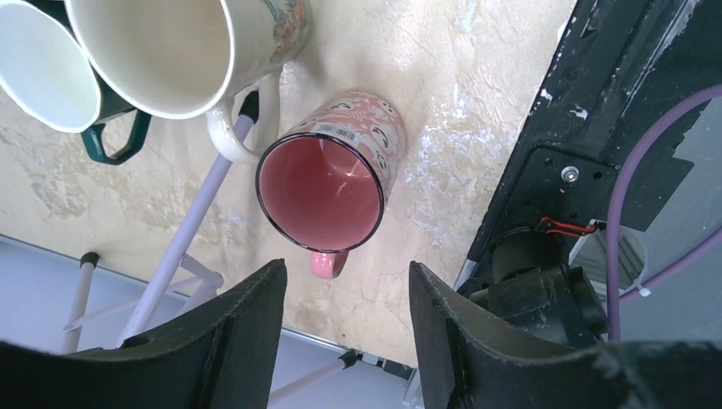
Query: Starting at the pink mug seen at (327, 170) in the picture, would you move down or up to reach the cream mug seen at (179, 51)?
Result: Up.
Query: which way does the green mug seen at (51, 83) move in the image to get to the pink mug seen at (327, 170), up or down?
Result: Down.
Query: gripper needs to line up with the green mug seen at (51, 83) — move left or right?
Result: Left.
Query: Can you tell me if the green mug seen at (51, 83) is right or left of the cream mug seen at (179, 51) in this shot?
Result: Left.
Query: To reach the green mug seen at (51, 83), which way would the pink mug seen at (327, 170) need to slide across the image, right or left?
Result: Left.
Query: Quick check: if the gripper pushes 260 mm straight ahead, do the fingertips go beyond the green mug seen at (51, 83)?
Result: Yes.
